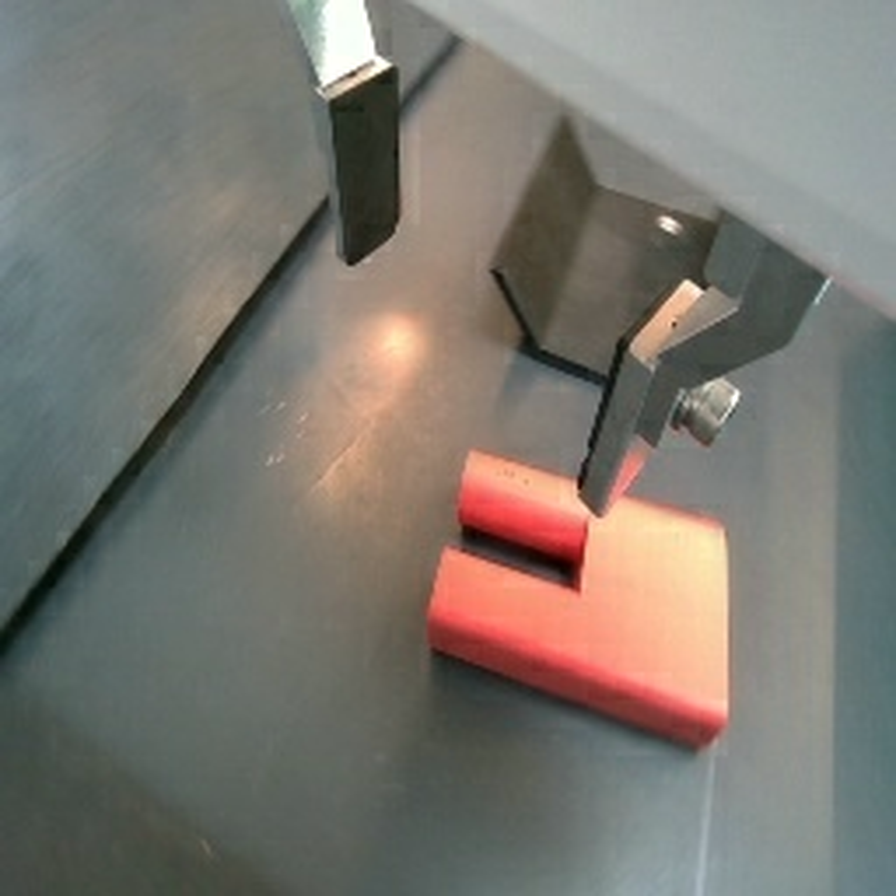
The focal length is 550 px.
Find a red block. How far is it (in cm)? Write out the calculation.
Pixel: (642, 635)
Edges: (443, 558), (726, 639)
Apparent span = √((726 − 443)² + (639 − 558)²) = 294 px
Physical span ≈ 9.9 cm
Depth = focal length × physical span / apparent span = 550 × 9.9 / 294 = 18.5 cm
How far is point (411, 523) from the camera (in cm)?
23.5
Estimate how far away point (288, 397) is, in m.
0.269
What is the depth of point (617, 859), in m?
0.175
